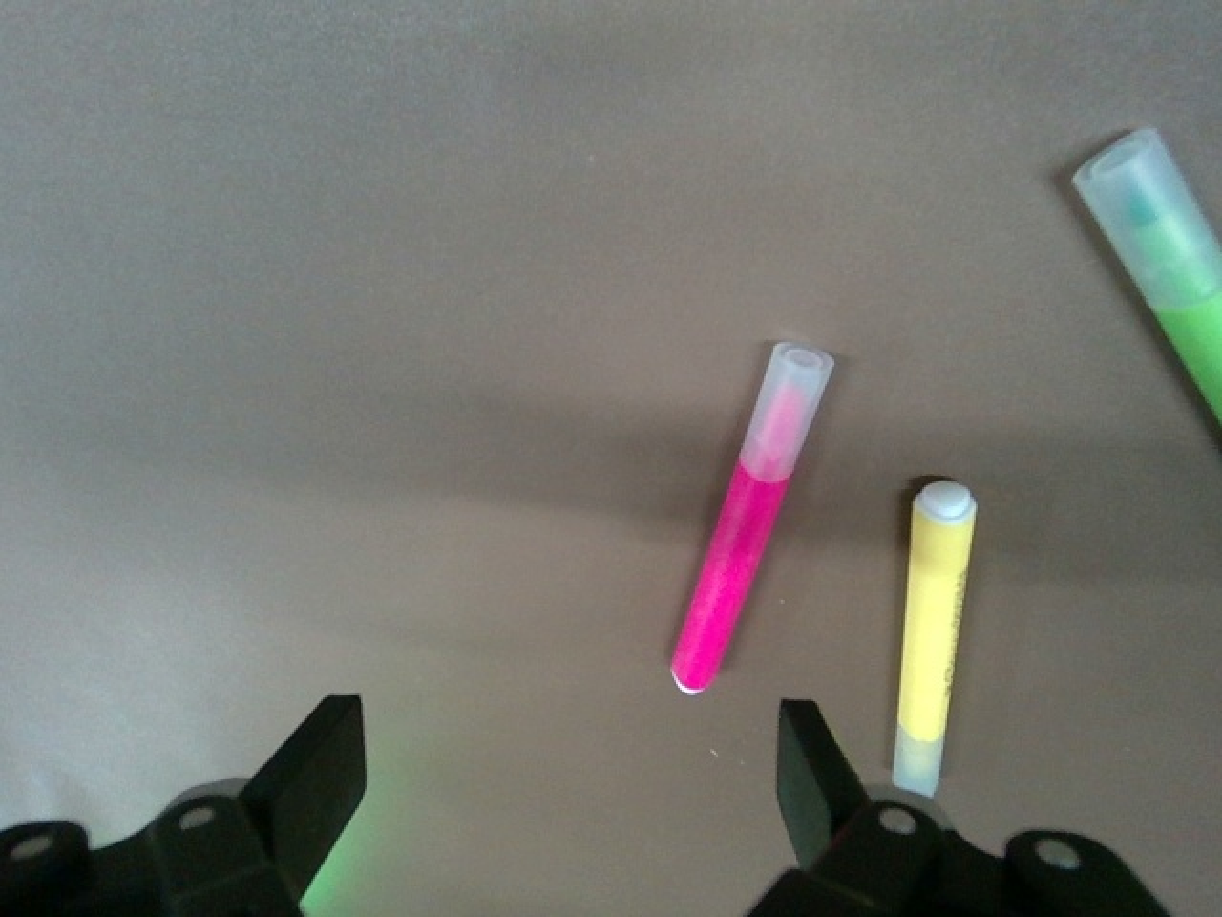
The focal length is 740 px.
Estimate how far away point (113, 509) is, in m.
0.298
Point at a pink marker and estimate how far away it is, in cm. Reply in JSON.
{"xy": [795, 381], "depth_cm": 18.8}
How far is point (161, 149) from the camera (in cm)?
20.4
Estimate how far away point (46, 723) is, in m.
0.424
